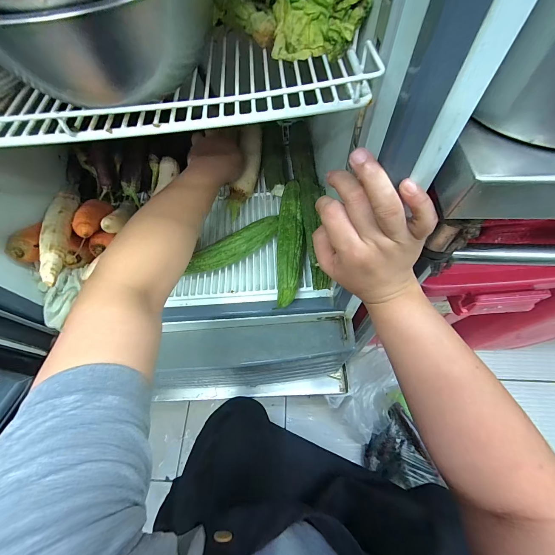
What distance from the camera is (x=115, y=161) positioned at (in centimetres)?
48.4

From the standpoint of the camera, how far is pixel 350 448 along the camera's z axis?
80.4 centimetres

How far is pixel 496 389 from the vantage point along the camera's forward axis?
0.817 feet

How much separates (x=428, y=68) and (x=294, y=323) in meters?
0.407

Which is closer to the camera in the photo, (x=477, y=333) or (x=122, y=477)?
(x=122, y=477)

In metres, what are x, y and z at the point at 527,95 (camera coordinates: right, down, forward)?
(0.172, -0.125, 0.189)

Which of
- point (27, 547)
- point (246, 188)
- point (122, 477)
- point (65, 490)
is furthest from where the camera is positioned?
point (246, 188)

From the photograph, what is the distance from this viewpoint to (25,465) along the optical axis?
0.150 meters

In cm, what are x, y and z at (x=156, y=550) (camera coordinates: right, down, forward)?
(-7.3, 16.4, 16.5)

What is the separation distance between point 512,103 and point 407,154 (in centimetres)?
8.4

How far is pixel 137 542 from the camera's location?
157 mm

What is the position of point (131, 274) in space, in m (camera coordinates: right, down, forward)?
(-0.140, -0.003, 0.264)

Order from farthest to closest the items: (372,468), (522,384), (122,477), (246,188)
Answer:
(522,384)
(372,468)
(246,188)
(122,477)

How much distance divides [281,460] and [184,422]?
1.521 feet

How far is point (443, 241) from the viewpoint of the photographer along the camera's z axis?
0.278 metres

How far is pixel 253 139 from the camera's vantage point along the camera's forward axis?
551 millimetres

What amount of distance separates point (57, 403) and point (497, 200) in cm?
76.1

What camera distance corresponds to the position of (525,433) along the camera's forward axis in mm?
231

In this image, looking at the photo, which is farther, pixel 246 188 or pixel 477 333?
pixel 477 333

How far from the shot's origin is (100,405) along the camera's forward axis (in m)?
0.189

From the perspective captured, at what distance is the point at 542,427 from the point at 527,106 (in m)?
1.171

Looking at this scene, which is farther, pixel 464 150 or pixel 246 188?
pixel 246 188

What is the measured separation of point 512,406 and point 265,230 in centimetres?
36.8
